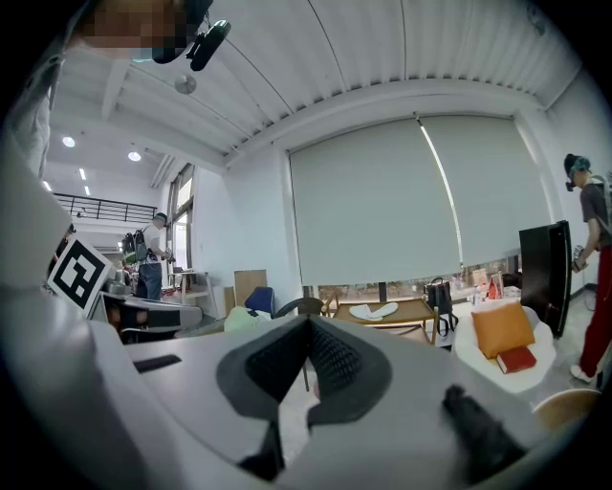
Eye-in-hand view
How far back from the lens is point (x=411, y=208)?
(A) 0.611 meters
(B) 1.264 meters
B
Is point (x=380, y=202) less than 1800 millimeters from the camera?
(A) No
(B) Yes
B
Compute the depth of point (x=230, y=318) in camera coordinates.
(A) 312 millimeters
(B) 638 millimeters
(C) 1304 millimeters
C
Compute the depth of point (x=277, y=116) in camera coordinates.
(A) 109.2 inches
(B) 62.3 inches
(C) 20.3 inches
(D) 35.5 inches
B
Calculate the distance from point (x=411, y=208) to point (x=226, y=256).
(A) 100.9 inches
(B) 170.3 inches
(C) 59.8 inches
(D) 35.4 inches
A
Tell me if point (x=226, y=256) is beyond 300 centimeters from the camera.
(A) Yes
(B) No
B
